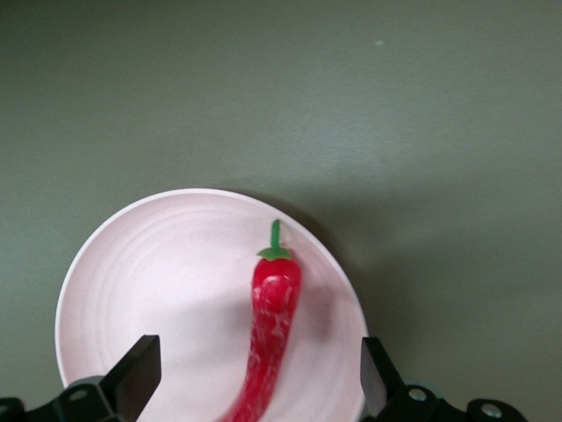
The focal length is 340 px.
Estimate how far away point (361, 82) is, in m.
0.20
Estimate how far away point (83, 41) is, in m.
0.23
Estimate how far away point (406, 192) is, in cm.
20.5
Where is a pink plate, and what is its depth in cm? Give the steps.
Position in the image: (158, 273)
Edge pixels: (57, 305), (359, 305)
Span in the image = 359 - 57 = 302 px
Physical span ≈ 18.5 cm
Distance from the camera = focal length × physical span / span in the image = 340 × 18.5 / 302 = 20.8 cm
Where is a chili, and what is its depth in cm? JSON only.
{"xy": [268, 331], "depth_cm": 19.4}
